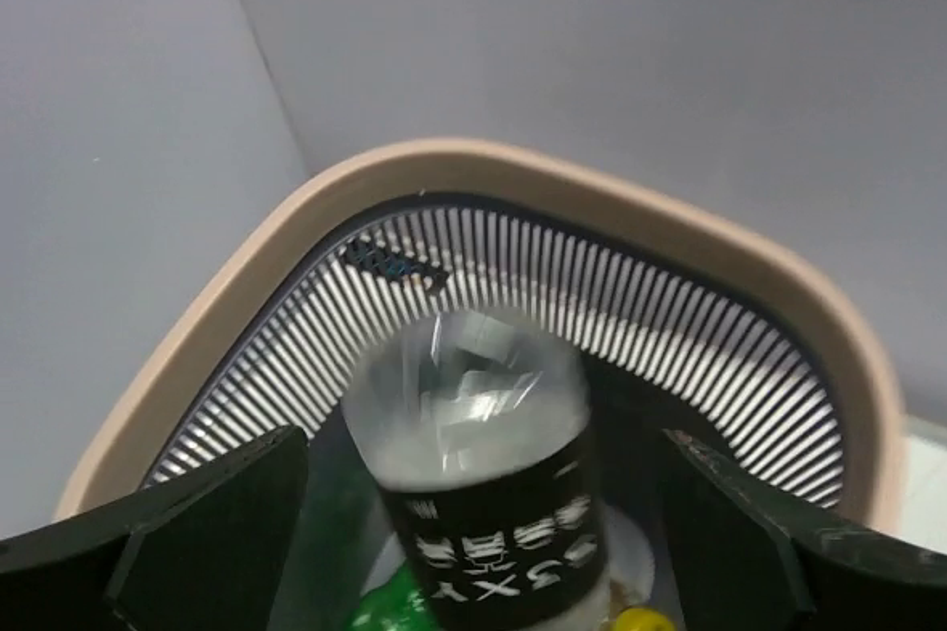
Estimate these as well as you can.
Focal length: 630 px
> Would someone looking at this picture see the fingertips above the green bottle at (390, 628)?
yes
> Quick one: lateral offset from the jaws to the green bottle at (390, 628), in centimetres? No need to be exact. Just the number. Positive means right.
-7
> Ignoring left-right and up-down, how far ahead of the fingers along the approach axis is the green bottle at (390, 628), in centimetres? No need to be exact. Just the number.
6
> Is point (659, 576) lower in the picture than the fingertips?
yes
